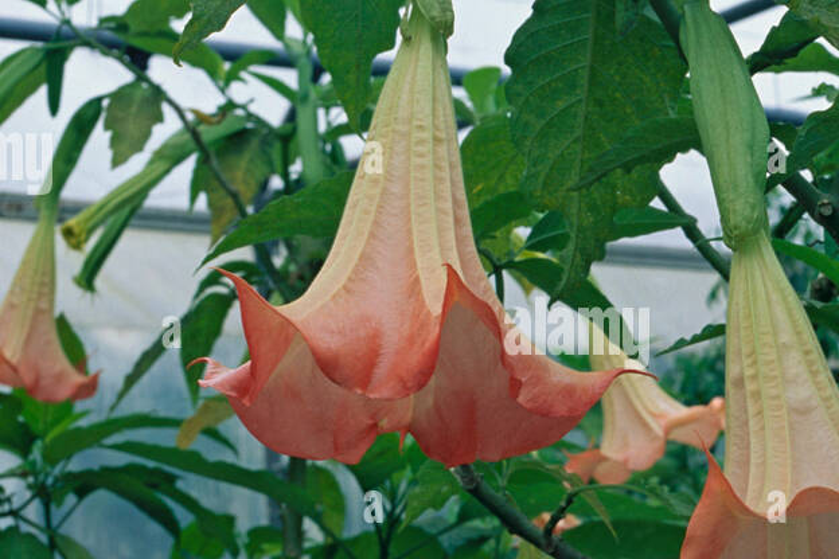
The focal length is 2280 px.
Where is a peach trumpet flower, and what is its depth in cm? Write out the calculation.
Pixel: (402, 311)
Edge pixels: (398, 430), (413, 8)
Apparent size = sqrt((413 - 398)**2 + (430 - 8)**2) = 422 px
True size ~ 17.7 cm
Distance from the camera = focal length * true size / apparent size = 2280 * 17.7 / 422 = 95.6 cm
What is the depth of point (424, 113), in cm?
98.8
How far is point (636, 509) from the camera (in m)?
1.62
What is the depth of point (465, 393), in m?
0.95
